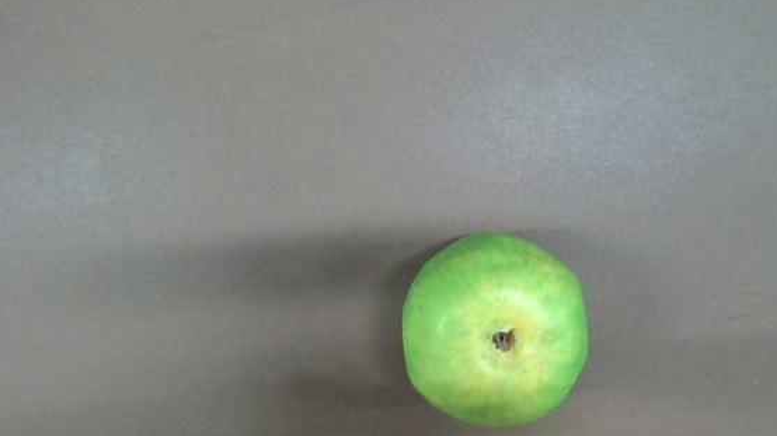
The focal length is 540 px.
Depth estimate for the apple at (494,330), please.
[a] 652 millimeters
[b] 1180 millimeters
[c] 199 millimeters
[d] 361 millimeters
c
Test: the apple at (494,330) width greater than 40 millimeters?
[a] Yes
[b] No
a
